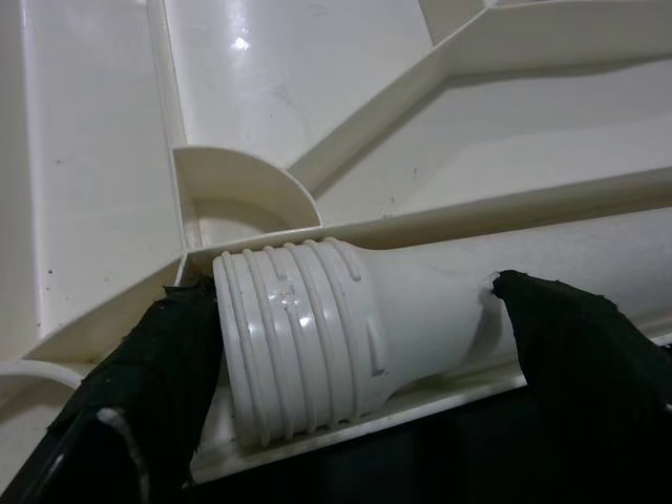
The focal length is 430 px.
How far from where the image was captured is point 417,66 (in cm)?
17.5

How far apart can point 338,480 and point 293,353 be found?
7.6cm

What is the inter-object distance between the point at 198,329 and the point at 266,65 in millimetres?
142

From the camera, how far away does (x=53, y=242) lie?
156 mm

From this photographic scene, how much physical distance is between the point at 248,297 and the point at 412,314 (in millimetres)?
38

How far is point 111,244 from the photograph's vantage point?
157 mm

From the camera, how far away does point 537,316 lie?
0.284 feet

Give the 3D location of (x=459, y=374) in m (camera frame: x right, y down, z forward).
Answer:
(0.033, 0.032, 0.117)

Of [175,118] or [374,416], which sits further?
[175,118]

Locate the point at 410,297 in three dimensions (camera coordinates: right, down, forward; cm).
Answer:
(1.7, 1.0, 10.2)

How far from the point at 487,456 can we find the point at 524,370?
7.3 centimetres

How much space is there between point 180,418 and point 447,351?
64 mm

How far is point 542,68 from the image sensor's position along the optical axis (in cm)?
20.1

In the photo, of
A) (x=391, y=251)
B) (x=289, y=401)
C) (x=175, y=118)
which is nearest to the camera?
(x=289, y=401)

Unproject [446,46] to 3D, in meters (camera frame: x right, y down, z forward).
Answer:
(0.045, -0.087, 0.178)

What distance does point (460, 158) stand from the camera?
0.182 m

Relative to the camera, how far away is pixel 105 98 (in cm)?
17.3

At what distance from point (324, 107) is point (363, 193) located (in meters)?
0.042

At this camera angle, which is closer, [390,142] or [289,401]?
[289,401]

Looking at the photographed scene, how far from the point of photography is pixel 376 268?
10.4 centimetres

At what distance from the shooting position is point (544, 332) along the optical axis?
0.273ft

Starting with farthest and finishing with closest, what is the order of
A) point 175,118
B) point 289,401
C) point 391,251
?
point 175,118 > point 391,251 > point 289,401
